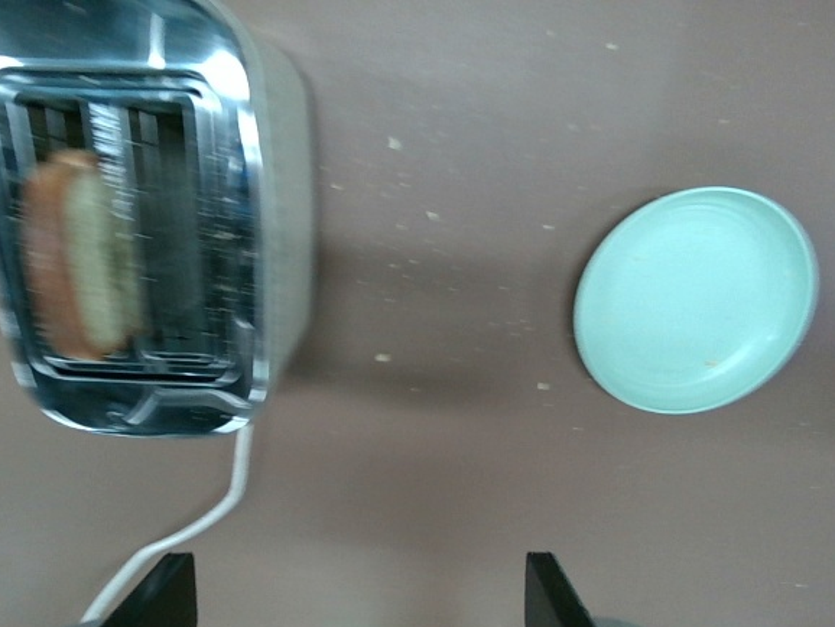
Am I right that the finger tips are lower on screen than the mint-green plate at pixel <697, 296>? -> Yes.
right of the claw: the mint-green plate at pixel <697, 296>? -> Yes.
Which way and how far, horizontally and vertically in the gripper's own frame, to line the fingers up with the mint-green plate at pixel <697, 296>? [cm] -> The gripper should go 27.1 cm right and 8.3 cm up.
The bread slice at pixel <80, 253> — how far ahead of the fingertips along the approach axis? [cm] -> About 11.5 cm, forward only.
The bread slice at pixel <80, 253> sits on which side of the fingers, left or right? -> My answer: left.
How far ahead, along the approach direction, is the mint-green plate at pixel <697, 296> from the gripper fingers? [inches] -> 13.0 in from the fingertips.
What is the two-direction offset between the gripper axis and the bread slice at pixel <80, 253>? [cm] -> Aligning the claw with the bread slice at pixel <80, 253> in gripper coordinates takes 14.4 cm left and 10.1 cm up.
